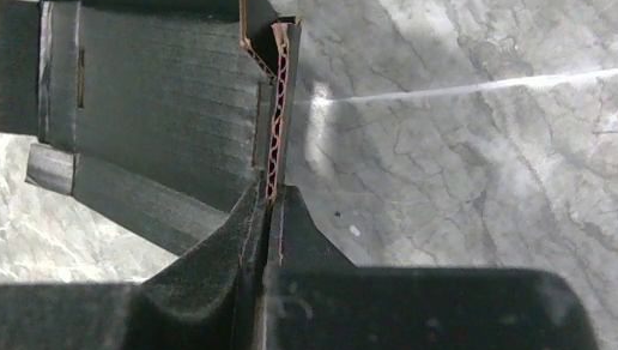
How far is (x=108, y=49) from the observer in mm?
227

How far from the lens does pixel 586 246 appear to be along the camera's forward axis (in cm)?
16.1

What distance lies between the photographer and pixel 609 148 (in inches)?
6.00

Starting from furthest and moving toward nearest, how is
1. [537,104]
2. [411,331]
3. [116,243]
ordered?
[116,243] → [537,104] → [411,331]

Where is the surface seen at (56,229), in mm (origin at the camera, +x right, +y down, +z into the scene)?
(-140, 30, 288)

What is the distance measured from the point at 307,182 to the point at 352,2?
70 mm

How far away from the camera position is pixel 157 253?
0.826ft

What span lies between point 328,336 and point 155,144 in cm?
20.0

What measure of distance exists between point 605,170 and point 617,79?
2.7 centimetres

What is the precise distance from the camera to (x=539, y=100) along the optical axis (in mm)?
159

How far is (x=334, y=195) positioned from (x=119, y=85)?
109 mm

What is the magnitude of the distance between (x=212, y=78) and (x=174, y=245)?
7.4cm

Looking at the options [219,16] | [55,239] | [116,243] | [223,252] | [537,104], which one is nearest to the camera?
[223,252]

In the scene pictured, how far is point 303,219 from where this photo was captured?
112 millimetres

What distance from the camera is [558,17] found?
152 mm

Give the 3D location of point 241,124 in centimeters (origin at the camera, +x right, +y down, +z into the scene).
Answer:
(-2.5, -1.9, 18.9)

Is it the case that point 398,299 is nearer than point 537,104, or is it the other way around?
point 398,299

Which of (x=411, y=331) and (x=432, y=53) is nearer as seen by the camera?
(x=411, y=331)

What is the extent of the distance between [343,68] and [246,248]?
0.109m

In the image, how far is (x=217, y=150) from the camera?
0.650 ft

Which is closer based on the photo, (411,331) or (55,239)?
(411,331)

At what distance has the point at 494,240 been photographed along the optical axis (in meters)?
0.174

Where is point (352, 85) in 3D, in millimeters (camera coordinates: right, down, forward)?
(16, -33, 188)
